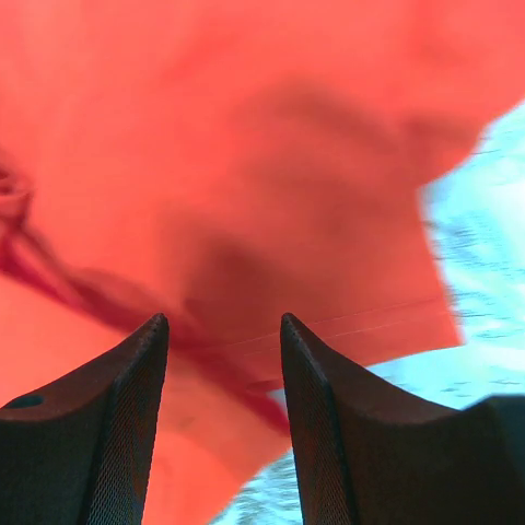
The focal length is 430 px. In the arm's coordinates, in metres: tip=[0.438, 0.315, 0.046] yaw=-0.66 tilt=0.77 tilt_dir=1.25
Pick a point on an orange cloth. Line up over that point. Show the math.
Orange cloth: at (212, 163)
Going straight down, the gripper lands at: (240, 307)
Offset right in the picture ≈ -0.012 m
Offset up in the picture ≈ 0.056 m
Picture right, in the arm's axes = (cos(yaw), sin(yaw)) = (cos(-0.66), sin(-0.66)) = (0.790, -0.613)
Picture up, in the arm's axes = (-sin(yaw), cos(yaw)) = (0.613, 0.790)
Move = offset right × picture right + offset up × picture up = -0.012 × (0.790, -0.613) + 0.056 × (0.613, 0.790) = (0.025, 0.052) m
New position = tip + move = (0.438, 0.315) + (0.025, 0.052) = (0.463, 0.367) m
Distance to move = √(0.025² + 0.052²) = 0.058 m
Lined up already (within 0.02 m)? 0.058 ≥ 0.02, so no
